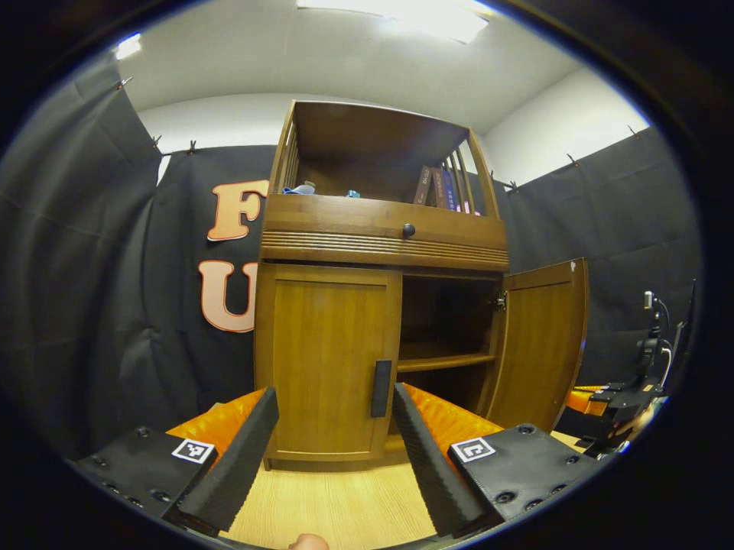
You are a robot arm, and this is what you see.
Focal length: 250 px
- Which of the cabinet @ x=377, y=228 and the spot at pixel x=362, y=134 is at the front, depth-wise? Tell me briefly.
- The cabinet @ x=377, y=228.
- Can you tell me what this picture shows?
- A fisheye view past two black and orange gripper fingers shows a wooden cabinet with one lower door open and a few books on its top shelf, in front of black curtains.
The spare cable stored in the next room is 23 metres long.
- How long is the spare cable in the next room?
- 23 metres
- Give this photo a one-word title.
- Cabinet
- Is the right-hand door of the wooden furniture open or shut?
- Wide open
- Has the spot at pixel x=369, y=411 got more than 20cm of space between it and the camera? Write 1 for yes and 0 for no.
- 1
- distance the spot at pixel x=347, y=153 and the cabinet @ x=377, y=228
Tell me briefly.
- roughly 55.7cm
